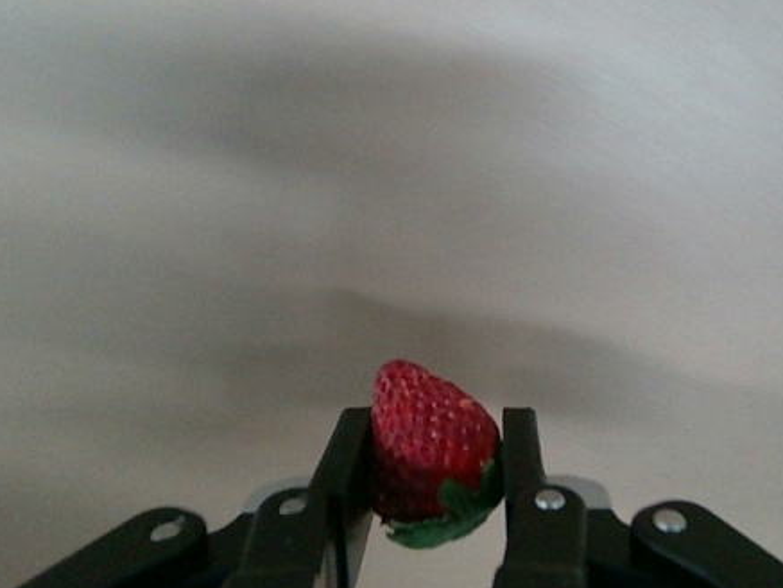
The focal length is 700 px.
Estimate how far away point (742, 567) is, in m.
0.098
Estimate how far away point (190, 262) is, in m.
0.200
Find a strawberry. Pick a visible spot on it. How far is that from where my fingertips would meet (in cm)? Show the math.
Where the fingertips would meet: at (439, 447), depth ≈ 16.4 cm
Strawberry: at (438, 483), depth ≈ 13.2 cm
Ahead = object depth - fingertip depth = 13.2 - 16.4 = -3.2 cm
Right of the fingertips ≈ 0.2 cm
Down from the fingertips ≈ -0.5 cm
Distance = √(ahead² + right² + down²) = √((-3.2)² + 0.2² + (-0.5)²) = 3.2 cm
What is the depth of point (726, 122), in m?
0.192
